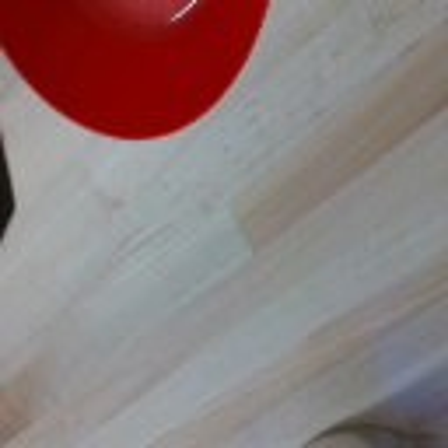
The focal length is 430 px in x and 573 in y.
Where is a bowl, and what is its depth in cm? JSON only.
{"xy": [138, 57], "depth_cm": 20.4}
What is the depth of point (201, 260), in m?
0.267
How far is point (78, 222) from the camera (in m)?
0.254
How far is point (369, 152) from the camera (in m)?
0.237
